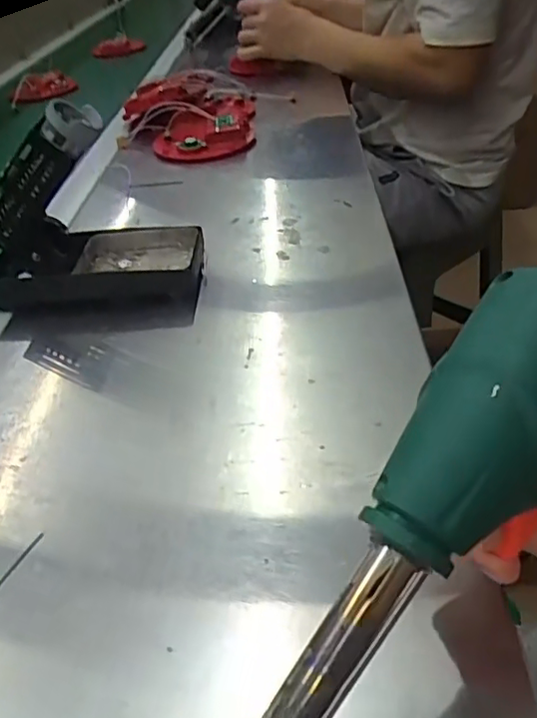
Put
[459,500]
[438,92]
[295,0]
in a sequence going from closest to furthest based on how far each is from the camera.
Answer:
[459,500], [438,92], [295,0]

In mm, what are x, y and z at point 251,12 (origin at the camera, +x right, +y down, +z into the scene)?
(-34, -670, 1147)

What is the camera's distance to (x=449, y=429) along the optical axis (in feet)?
0.496

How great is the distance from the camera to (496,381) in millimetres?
149

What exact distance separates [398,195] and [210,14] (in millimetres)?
818

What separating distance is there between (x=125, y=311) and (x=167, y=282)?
43mm

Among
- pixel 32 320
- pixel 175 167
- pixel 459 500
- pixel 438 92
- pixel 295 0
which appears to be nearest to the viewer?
pixel 459 500

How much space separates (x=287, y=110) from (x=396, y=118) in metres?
0.201

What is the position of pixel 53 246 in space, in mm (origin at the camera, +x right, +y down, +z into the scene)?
(-174, -91, 471)

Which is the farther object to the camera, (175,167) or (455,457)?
(175,167)

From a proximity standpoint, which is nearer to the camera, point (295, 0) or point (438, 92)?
point (438, 92)

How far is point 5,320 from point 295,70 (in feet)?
2.686

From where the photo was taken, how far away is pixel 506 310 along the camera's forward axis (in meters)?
0.158

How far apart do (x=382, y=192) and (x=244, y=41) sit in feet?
1.452

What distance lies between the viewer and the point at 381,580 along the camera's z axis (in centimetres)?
14.9

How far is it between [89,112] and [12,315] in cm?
16.5

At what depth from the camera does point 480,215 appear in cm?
108.3

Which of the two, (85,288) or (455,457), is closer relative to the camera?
(455,457)

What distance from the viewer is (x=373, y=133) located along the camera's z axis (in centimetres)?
106.1

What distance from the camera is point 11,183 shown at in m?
0.424

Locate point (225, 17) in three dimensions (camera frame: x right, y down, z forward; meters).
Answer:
(-0.103, -0.805, 1.396)

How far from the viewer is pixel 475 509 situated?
146 millimetres

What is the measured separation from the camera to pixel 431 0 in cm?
83.6
